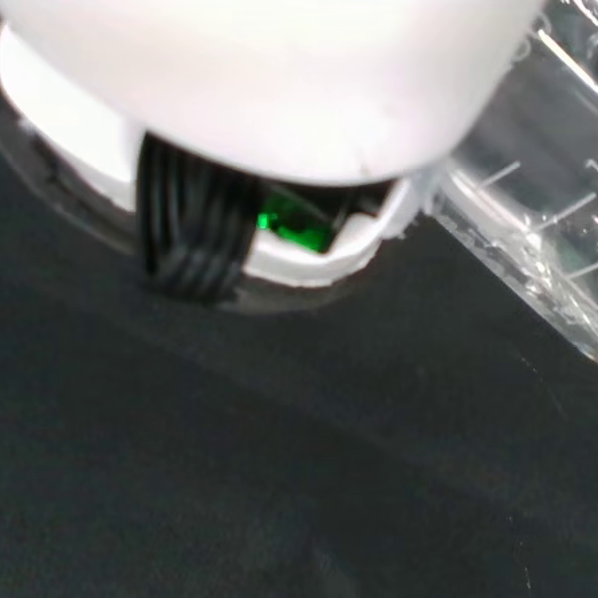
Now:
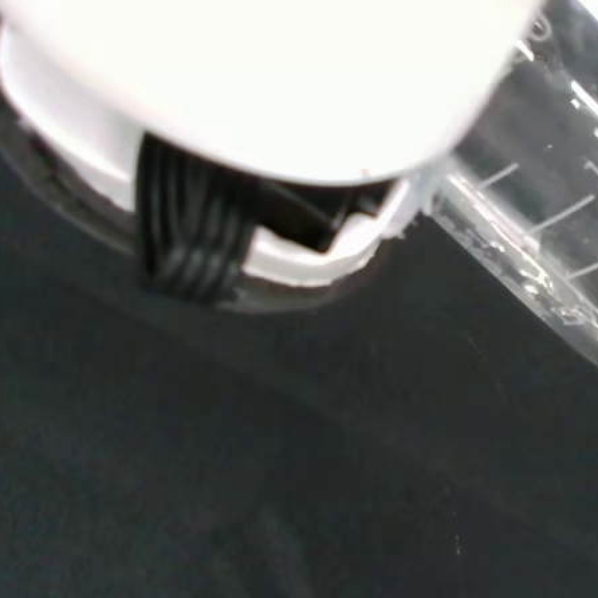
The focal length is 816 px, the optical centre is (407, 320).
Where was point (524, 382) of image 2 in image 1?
[587, 400]
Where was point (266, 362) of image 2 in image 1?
[311, 393]
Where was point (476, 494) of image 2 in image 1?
[544, 522]
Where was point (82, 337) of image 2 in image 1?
[127, 378]
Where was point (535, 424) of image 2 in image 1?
out of view
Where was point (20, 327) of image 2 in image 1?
[68, 372]
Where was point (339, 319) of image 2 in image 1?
[384, 345]
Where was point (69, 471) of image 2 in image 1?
[118, 512]
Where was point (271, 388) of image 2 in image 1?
[318, 419]
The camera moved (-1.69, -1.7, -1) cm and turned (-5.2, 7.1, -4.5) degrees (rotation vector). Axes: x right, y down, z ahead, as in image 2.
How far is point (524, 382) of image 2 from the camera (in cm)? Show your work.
Same point in image 1: (587, 400)
Lens distortion: small
With the camera's turn undone = (587, 400) rotated by (5.2, -7.1, 4.5) degrees = (479, 334)
Parallax in y = 334 - 382 = -48 px
Pixels from centre = 334 - 320 = 14 px
Depth = (focal length * move down - pixels from centre * move ahead) / parallax = (816 * (-1.7) - 14 * (-1)) / (-48) = (-1387.2 - (-14)) / (-48) = -1373.2 / (-48) = 28.6 cm
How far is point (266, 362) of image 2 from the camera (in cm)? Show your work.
Same point in image 1: (311, 393)
Lens distortion: small
With the camera's turn undone = (311, 393) rotated by (5.2, -7.1, 4.5) degrees = (204, 308)
Parallax in x = 204 - 266 = -62 px
Pixels from centre = 204 - 407 = -203 px
Depth = (focal length * move right - pixels from centre * move ahead) / parallax = (816 * (-1.69) - (-203) * (-1)) / (-62) = (-1379.04 - 203) / (-62) = -1582.04 / (-62) = 25.5 cm
